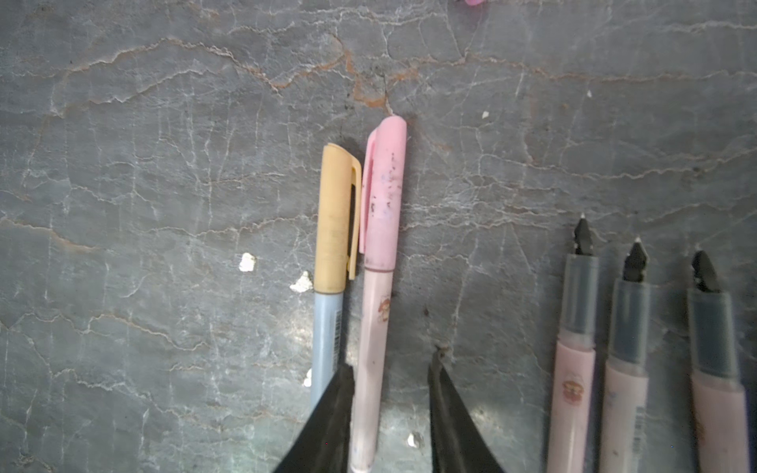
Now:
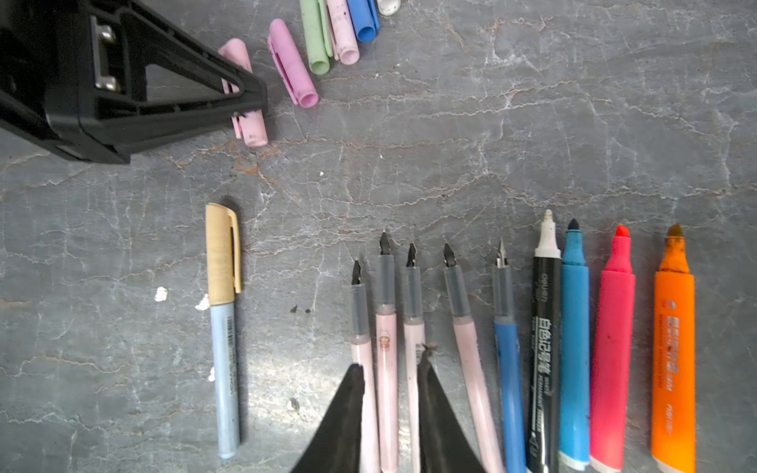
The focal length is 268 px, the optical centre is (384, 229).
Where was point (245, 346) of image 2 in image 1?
[353, 350]
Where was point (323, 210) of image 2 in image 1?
[482, 173]
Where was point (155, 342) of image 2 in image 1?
[239, 323]
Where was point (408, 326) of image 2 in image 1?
[620, 375]
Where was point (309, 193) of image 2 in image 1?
[463, 144]
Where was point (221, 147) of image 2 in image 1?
[334, 63]
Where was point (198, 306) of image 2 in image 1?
[293, 286]
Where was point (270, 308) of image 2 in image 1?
[392, 305]
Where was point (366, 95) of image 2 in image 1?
out of view
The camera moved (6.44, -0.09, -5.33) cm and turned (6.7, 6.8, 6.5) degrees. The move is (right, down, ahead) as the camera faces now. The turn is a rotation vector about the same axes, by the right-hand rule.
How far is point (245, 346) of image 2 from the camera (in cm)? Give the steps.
Match in image 1: (353, 350)
Lens distortion: small, but non-square pixels can throw off triangulation
Estimated depth ≈ 16.2 cm
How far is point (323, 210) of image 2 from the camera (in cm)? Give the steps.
Match in image 1: (482, 173)
Lens distortion: small
Corrected for the turn = (482, 173) rotated by (-6.7, -6.8, -6.5) degrees = (441, 198)
Shift in x = 441 - 323 = 118 px
Pixels from centre = 441 - 384 = 57 px
Depth = (focal length · move right - pixels from centre · move ahead) / shift = (268 · 6.44 - 57 · (-5.33)) / 118 = (1725.92 - (-303.81)) / 118 = 2029.73 / 118 = 17.2 cm
